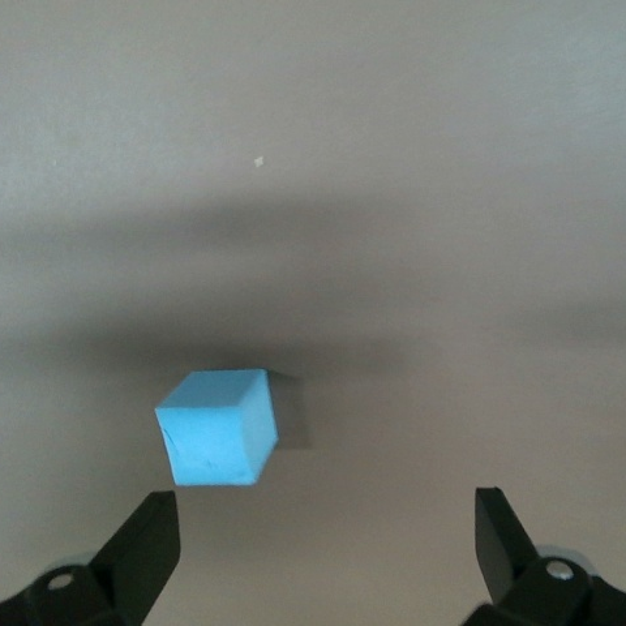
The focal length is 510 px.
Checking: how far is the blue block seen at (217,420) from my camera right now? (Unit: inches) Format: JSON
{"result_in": 12.8}

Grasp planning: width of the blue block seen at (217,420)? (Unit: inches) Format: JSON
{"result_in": 3.3}

